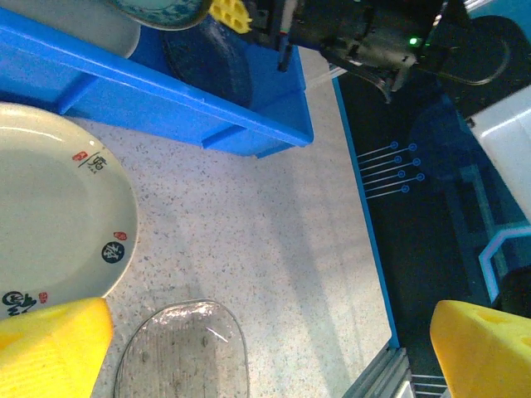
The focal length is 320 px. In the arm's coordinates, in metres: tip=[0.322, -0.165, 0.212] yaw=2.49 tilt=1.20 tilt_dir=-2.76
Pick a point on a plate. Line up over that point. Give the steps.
Plate: pixel (69, 221)
Where the gripper would land: (20, 334)
Offset right in the image: about 0.008 m
Offset up in the image: about 0.079 m
Image right, in the arm's axes = (cos(yaw), sin(yaw)) = (cos(2.49), sin(2.49)) = (-0.795, 0.606)
Image up, in the arm's axes = (-sin(yaw), cos(yaw)) = (-0.606, -0.795)
Move = offset right * image right + offset up * image up = 0.008 * (-0.795, 0.606) + 0.079 * (-0.606, -0.795) = (-0.054, -0.058) m
Goal = tip + move = (0.322, -0.165) + (-0.054, -0.058) = (0.268, -0.223) m
Distance to move = sqrt((-0.054)^2 + (-0.058)^2) = 0.079 m
Lined up to begin with (within 0.02 m)? 0.079 >= 0.02, so no
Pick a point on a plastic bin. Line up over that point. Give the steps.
Plastic bin: pixel (52, 70)
Where the gripper would land: (20, 334)
Offset right in the image: about -0.047 m, after correcting for the viewing angle (in raw pixels, the point is right of the landing spot)
Offset up in the image: about 0.146 m
Image right, in the arm's axes = (cos(yaw), sin(yaw)) = (cos(2.49), sin(2.49)) = (-0.795, 0.606)
Image up, in the arm's axes = (-sin(yaw), cos(yaw)) = (-0.606, -0.795)
Move = offset right * image right + offset up * image up = -0.047 * (-0.795, 0.606) + 0.146 * (-0.606, -0.795) = (-0.051, -0.145) m
Goal = tip + move = (0.322, -0.165) + (-0.051, -0.145) = (0.271, -0.310) m
Distance to move = sqrt((-0.051)^2 + (-0.145)^2) = 0.154 m
Lined up to begin with (within 0.02 m)? 0.154 >= 0.02, so no
